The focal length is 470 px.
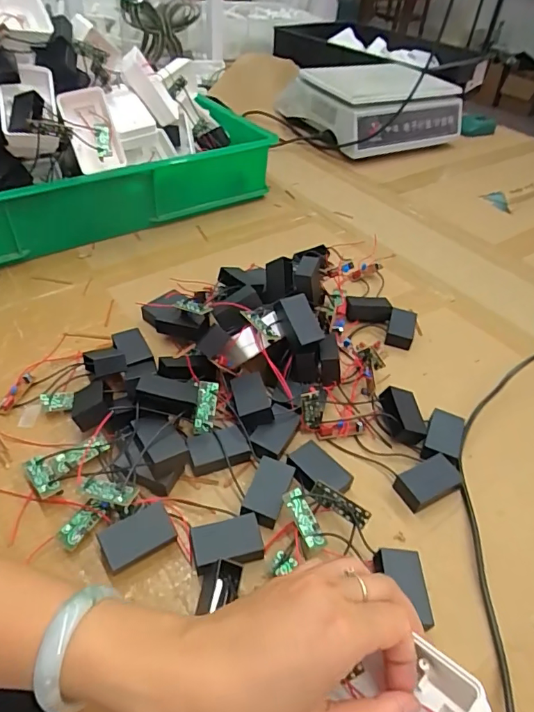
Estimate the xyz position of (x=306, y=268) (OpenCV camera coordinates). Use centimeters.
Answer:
(4.0, -8.9, 47.6)

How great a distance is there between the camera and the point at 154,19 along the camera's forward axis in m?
1.12

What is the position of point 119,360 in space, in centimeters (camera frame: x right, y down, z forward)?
(-13.4, 0.4, 42.6)

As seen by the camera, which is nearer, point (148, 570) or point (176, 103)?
point (148, 570)

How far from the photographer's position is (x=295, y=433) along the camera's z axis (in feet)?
1.37

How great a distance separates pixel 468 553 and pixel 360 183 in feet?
2.20

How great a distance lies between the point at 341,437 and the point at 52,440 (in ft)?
0.82

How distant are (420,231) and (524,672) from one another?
598 mm

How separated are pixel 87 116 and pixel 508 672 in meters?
0.68

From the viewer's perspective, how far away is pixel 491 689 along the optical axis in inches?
11.37

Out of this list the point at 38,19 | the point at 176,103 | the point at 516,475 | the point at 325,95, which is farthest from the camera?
the point at 325,95

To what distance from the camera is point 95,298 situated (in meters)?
0.54

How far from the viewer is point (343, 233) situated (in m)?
0.69

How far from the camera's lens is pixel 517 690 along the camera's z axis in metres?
0.29

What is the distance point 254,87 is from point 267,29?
0.42 meters

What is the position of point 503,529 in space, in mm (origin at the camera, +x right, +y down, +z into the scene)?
(186, 137, 370)

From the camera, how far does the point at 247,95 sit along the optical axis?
1092 millimetres

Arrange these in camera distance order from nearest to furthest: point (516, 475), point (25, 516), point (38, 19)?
point (25, 516) → point (516, 475) → point (38, 19)

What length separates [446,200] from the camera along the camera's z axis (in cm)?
80.9

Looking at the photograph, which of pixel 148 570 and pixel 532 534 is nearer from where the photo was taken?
pixel 148 570

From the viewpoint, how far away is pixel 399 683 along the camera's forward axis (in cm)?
23.6

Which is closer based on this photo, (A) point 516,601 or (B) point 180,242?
(A) point 516,601

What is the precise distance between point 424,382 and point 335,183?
0.49 m
